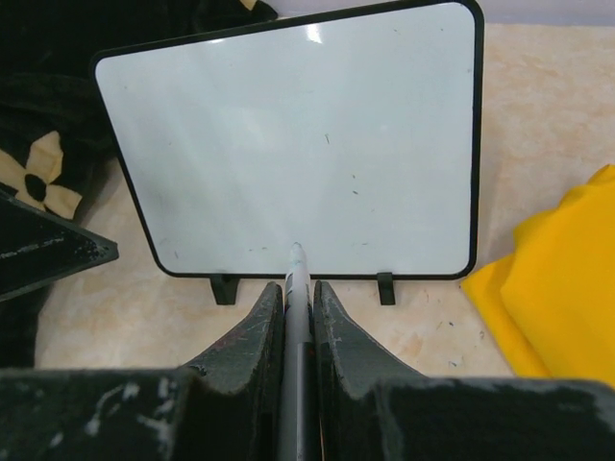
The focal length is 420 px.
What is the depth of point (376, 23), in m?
0.269
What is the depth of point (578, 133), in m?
0.420
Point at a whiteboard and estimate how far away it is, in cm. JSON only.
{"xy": [294, 122], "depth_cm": 31.3}
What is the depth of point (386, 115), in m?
0.296
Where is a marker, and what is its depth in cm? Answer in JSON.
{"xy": [300, 441], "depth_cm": 8.1}
